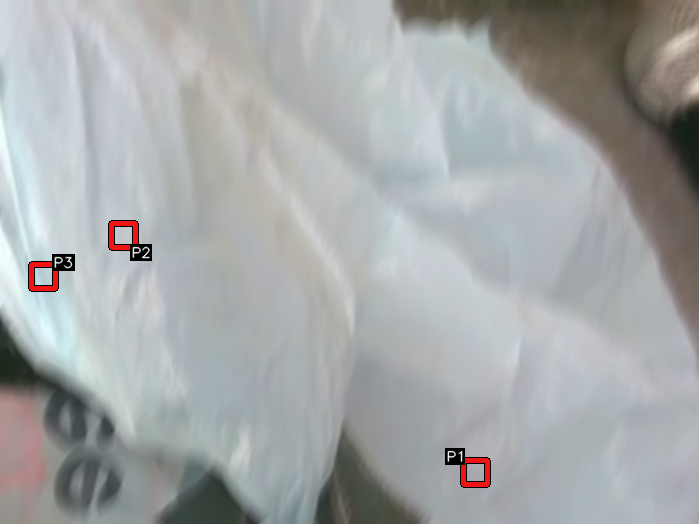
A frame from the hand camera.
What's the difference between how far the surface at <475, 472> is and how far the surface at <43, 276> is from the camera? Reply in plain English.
Something like 9.1 centimetres.
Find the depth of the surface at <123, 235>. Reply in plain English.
The depth is 11.5 centimetres.
